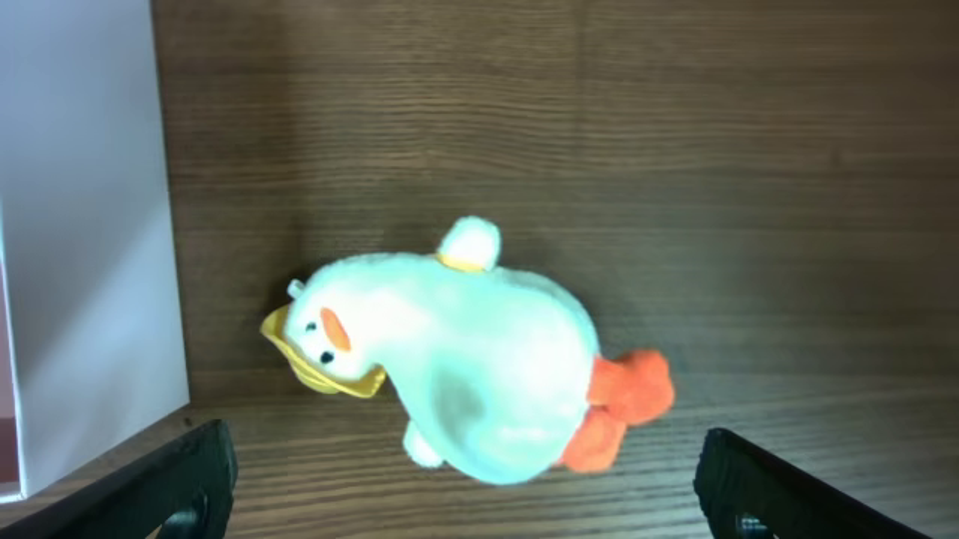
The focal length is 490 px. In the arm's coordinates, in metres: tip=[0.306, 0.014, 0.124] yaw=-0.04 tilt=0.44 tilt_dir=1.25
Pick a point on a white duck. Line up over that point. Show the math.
White duck: at (477, 334)
Spot straight below the gripper: (448, 369)
Offset right in the picture ≈ 0.011 m
Offset up in the picture ≈ 0.012 m
Picture right, in the arm's axes = (cos(yaw), sin(yaw)) = (cos(-0.04), sin(-0.04)) = (0.999, -0.040)
Picture up, in the arm's axes = (-sin(yaw), cos(yaw)) = (0.040, 0.999)
Move = offset right * picture right + offset up * picture up = 0.011 * (0.999, -0.040) + 0.012 * (0.040, 0.999) = (0.011, 0.012) m
Target = tip + move = (0.306, 0.014) + (0.011, 0.012) = (0.317, 0.026) m
Length of the move = sqrt(0.011^2 + 0.012^2) = 0.016 m
Already lined up (within 0.02 m)? 0.016 < 0.02, so yes
